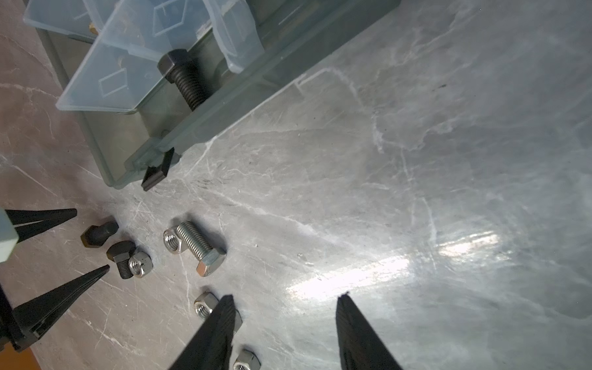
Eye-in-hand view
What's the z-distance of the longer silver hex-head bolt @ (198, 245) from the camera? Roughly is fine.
Approximately 8 inches.
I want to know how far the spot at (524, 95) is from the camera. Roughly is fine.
4 inches from the camera.
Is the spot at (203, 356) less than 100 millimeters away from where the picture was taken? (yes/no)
yes
